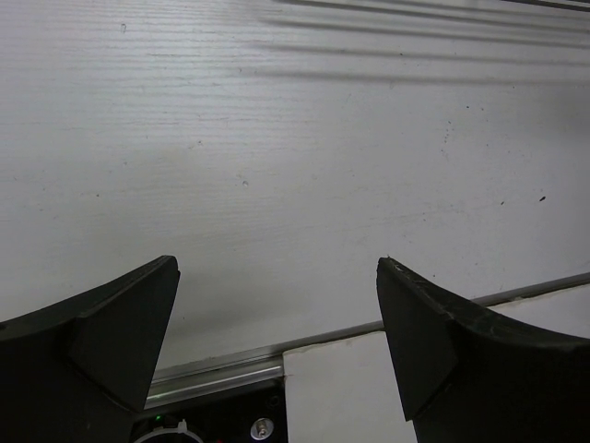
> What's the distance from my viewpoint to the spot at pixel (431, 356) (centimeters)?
9.2 cm
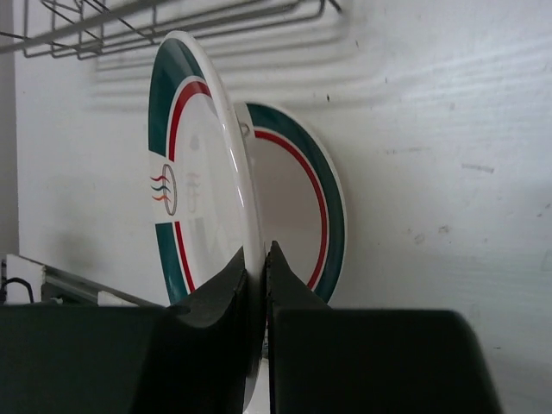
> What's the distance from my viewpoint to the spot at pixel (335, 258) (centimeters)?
23.0 cm
